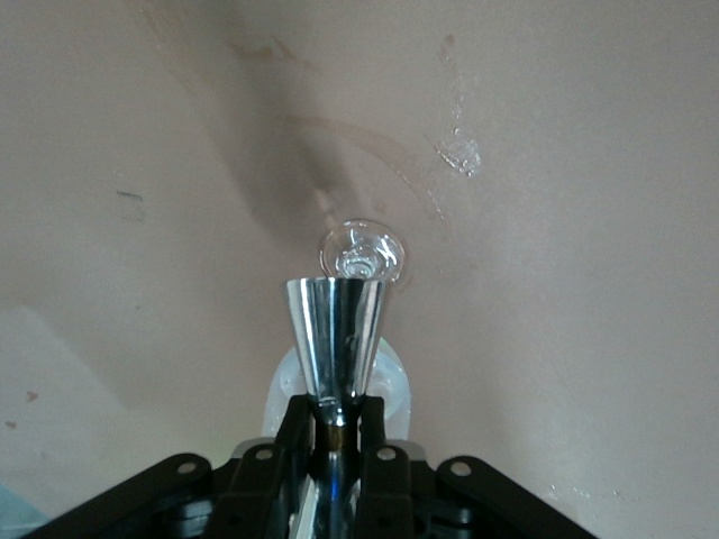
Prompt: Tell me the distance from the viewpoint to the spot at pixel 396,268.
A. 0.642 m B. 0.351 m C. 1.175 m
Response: B. 0.351 m

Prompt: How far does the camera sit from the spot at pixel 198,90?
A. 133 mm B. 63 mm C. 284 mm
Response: C. 284 mm

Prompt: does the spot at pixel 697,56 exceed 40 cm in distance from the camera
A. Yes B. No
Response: B. No

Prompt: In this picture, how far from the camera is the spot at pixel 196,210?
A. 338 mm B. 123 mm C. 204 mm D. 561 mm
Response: A. 338 mm

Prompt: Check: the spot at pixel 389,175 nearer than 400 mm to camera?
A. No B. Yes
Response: B. Yes

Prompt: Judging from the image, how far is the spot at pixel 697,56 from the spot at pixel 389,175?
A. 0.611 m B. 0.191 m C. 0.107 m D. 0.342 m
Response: B. 0.191 m

